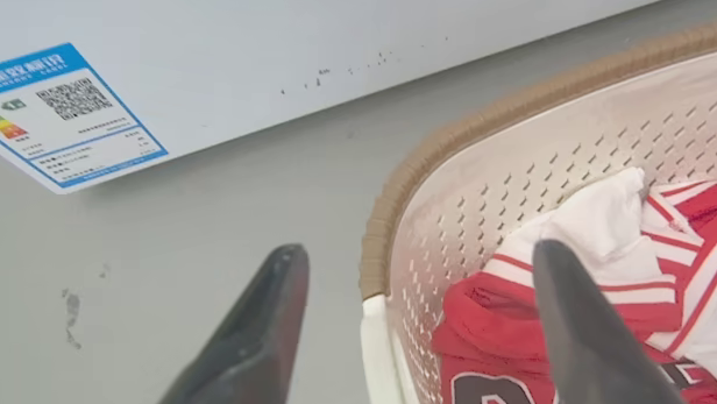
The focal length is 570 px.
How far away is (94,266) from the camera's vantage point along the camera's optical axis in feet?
1.333

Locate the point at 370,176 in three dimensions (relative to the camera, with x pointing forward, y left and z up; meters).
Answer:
(0.400, -0.009, 0.018)

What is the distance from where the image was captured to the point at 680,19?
1.346ft

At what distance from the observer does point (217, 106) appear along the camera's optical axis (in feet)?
1.181

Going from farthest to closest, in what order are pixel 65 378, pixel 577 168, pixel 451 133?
pixel 65 378 > pixel 577 168 > pixel 451 133

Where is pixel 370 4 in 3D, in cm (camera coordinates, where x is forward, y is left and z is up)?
(31.9, -0.7, 10.9)

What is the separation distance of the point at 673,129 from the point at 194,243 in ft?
1.004

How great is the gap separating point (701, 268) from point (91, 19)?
327mm

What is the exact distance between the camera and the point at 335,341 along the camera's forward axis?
35.7 cm

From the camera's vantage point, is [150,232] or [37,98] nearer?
[37,98]

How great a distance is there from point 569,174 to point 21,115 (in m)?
0.290

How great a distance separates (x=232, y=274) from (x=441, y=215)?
182 millimetres

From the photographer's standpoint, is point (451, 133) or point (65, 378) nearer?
point (451, 133)

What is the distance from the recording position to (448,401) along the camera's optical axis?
29.3 centimetres

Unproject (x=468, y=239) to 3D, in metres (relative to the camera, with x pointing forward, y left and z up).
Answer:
(0.290, -0.057, -0.019)

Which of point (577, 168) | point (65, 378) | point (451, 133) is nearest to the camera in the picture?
point (451, 133)

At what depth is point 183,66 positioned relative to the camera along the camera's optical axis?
0.322 meters

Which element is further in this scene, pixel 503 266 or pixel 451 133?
pixel 503 266

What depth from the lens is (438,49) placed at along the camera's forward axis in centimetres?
37.0

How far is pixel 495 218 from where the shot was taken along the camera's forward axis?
0.292m

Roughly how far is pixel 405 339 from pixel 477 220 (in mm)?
91

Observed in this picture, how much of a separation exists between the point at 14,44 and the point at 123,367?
0.199 m

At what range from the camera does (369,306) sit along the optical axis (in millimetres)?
199
